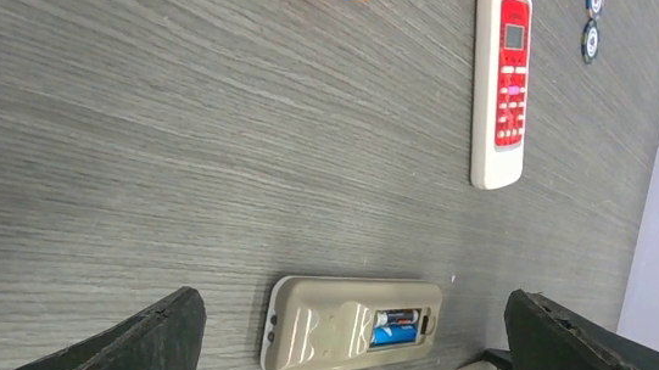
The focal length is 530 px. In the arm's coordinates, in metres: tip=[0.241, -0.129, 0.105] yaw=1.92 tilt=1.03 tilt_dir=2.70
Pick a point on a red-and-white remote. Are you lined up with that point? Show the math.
Red-and-white remote: pixel (503, 3)
Where the gripper would land if lowered straight down: (179, 244)
Offset right in the picture ≈ 0.222 m
Offset up in the picture ≈ 0.121 m
Picture right, in the arm's axes = (cos(yaw), sin(yaw)) = (cos(1.92), sin(1.92)) = (-0.342, 0.940)
Picture up, in the arm's axes = (-sin(yaw), cos(yaw)) = (-0.940, -0.342)
Move = offset right * picture right + offset up * picture up = 0.222 * (-0.342, 0.940) + 0.121 * (-0.940, -0.342) = (-0.190, 0.167) m
Goal = tip + move = (0.241, -0.129) + (-0.190, 0.167) = (0.051, 0.038) m
Distance to move = sqrt((-0.190)^2 + 0.167^2) = 0.253 m
Lined up (within 0.02 m)? 0.253 >= 0.02, so no
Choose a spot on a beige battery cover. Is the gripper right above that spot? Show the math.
Beige battery cover: pixel (320, 319)
Where the gripper would land if lowered straight down: (179, 244)
Offset right in the picture ≈ 0.057 m
Offset up in the picture ≈ -0.044 m
Picture right, in the arm's axes = (cos(yaw), sin(yaw)) = (cos(1.92), sin(1.92)) = (-0.342, 0.940)
Picture up, in the arm's axes = (-sin(yaw), cos(yaw)) = (-0.940, -0.342)
Move = offset right * picture right + offset up * picture up = 0.057 * (-0.342, 0.940) + (-0.044) * (-0.940, -0.342) = (0.022, 0.069) m
Goal = tip + move = (0.241, -0.129) + (0.022, 0.069) = (0.263, -0.060) m
Distance to move = sqrt(0.022^2 + 0.069^2) = 0.072 m
Lined up (within 0.02 m)? 0.072 >= 0.02, so no
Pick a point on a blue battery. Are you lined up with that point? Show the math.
Blue battery: pixel (392, 334)
Where the gripper would land if lowered straight down: (179, 244)
Offset right in the picture ≈ 0.110 m
Offset up in the picture ≈ -0.068 m
Picture right, in the arm's axes = (cos(yaw), sin(yaw)) = (cos(1.92), sin(1.92)) = (-0.342, 0.940)
Picture up, in the arm's axes = (-sin(yaw), cos(yaw)) = (-0.940, -0.342)
Move = offset right * picture right + offset up * picture up = 0.110 * (-0.342, 0.940) + (-0.068) * (-0.940, -0.342) = (0.026, 0.127) m
Goal = tip + move = (0.241, -0.129) + (0.026, 0.127) = (0.267, -0.002) m
Distance to move = sqrt(0.026^2 + 0.127^2) = 0.130 m
Lined up (within 0.02 m)? 0.130 >= 0.02, so no
